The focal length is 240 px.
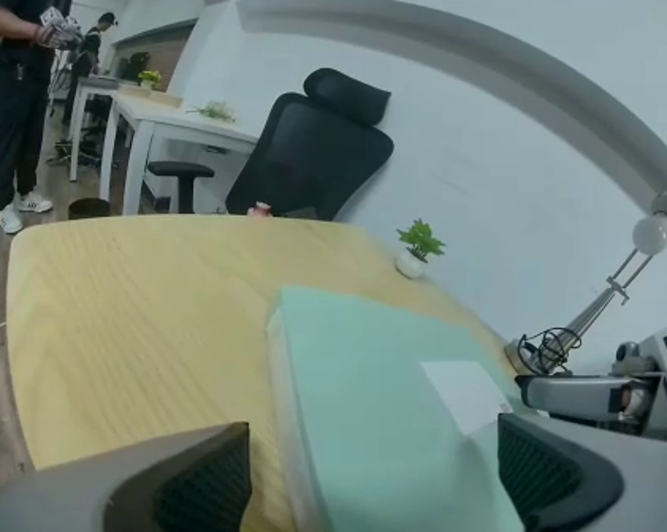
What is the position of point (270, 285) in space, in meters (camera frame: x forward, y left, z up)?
(0.226, 0.060, -0.018)

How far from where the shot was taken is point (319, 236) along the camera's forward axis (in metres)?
0.40

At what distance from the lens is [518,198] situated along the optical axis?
661 mm

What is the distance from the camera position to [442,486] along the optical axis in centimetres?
7.1

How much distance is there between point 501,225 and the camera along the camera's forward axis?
2.313ft

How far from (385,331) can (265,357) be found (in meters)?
0.09

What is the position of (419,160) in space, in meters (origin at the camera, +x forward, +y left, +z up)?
(0.834, -0.303, 0.399)

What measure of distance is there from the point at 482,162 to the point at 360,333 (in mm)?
849

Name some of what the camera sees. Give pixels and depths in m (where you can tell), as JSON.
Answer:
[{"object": "book", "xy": [382, 399], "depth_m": 0.106}, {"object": "person", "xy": [35, 51]}]

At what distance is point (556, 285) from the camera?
2.005ft

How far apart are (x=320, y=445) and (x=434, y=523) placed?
5.8cm

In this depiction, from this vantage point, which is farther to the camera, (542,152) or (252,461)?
(542,152)

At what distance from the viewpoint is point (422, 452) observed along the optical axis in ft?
0.28

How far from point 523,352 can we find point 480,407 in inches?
13.03

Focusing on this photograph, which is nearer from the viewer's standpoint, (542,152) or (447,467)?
(447,467)

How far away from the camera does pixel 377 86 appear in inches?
34.38

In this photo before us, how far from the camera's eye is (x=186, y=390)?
10.8 cm

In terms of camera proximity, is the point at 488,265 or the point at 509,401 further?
the point at 488,265
